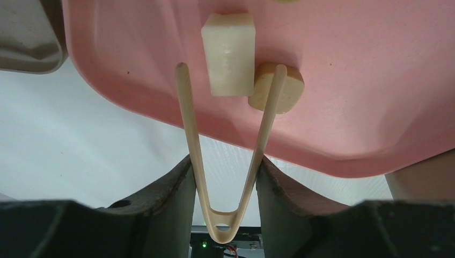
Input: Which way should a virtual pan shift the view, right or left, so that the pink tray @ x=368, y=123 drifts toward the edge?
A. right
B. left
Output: B. left
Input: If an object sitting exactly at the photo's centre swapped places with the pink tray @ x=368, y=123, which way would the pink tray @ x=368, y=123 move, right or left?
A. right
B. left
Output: B. left
